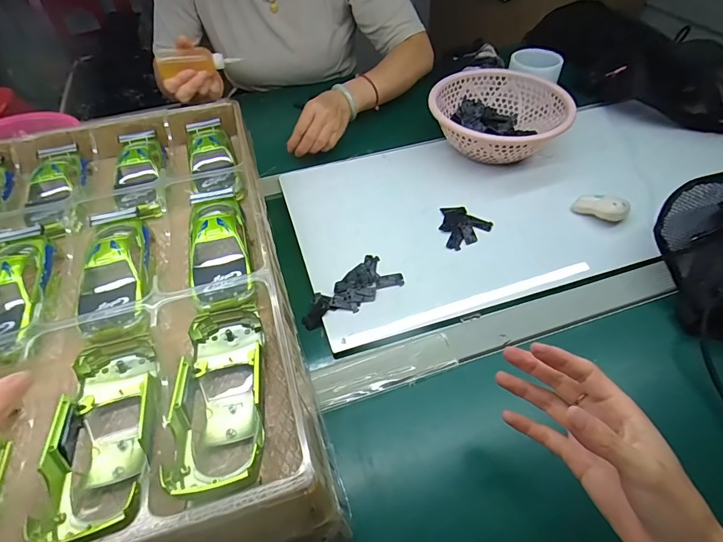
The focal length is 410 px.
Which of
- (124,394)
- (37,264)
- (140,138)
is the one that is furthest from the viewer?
(140,138)

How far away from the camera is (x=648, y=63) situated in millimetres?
666

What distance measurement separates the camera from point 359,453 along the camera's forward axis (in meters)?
0.367

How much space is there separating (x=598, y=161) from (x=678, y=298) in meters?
0.334

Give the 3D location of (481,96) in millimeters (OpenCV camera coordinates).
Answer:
(204, -298, 703)

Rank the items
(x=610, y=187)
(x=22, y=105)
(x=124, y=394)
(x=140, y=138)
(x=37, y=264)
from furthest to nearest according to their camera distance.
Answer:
(x=22, y=105) → (x=610, y=187) → (x=140, y=138) → (x=37, y=264) → (x=124, y=394)

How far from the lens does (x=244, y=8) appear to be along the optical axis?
0.748 metres

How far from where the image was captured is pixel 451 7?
1244mm

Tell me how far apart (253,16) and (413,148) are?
0.403 meters

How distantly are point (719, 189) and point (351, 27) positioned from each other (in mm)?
654

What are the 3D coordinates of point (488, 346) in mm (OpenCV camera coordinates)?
(134, 80, 439)

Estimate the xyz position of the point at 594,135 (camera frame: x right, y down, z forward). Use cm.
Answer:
(40.4, -23.5, 71.8)

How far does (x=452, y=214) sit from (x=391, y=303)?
0.552ft

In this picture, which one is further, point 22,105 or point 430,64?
point 22,105

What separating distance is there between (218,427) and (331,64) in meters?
0.750

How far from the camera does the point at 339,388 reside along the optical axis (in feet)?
1.342

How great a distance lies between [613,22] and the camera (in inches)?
29.10

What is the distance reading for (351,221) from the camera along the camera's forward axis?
560mm

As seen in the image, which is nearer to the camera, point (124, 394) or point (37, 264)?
point (124, 394)

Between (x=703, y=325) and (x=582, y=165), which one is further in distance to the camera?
(x=582, y=165)

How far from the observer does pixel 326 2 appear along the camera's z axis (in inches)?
29.28

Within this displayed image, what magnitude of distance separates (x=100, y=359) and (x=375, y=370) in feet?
0.783

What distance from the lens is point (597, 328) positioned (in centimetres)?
48.2
